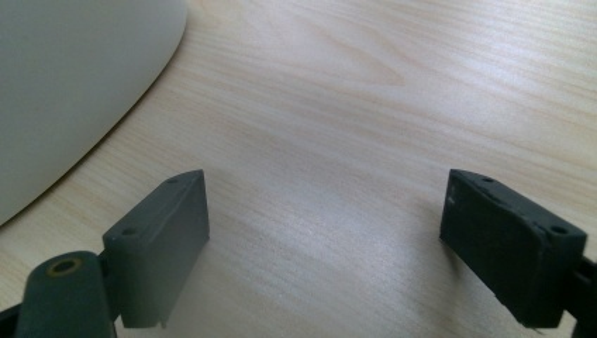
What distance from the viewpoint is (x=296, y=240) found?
0.109 m

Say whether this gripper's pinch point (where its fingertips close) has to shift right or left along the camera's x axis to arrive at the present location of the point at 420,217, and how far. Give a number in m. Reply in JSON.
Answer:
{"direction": "right", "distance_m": 0.036}

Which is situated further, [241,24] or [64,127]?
[241,24]

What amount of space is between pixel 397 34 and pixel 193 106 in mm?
109

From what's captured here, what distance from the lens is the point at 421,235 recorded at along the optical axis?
10.8cm

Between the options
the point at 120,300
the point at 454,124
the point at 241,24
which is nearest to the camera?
the point at 120,300

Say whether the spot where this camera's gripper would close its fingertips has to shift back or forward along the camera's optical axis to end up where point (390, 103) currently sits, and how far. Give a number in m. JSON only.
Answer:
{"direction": "forward", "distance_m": 0.024}

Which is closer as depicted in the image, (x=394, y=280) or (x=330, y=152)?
(x=394, y=280)

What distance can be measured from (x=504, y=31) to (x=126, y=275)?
194 mm

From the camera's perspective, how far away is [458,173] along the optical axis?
0.281ft

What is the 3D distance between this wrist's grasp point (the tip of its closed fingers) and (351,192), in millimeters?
12

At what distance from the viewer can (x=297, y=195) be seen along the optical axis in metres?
0.117

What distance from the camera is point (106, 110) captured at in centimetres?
12.9

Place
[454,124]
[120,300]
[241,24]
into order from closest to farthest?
[120,300]
[454,124]
[241,24]

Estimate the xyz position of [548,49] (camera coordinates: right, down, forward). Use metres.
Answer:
(0.124, -0.059, 0.150)

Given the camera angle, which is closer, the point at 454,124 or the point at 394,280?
the point at 394,280

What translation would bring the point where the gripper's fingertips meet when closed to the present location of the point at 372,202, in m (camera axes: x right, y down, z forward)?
(0.019, 0.004, 0.002)

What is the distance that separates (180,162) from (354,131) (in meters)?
0.073

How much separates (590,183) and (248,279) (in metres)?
0.134

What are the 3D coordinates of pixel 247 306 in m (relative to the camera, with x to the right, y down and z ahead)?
(-0.016, 0.044, 0.099)

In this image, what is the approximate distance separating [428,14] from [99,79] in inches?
6.41

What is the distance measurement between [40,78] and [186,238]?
0.076 meters

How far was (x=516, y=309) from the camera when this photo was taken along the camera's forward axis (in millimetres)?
67

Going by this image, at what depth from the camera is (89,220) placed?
0.115 m

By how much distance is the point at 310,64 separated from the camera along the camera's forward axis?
0.487 ft

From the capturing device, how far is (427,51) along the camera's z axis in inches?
5.93

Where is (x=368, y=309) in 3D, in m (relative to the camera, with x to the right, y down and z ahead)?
(0.023, 0.045, 0.098)
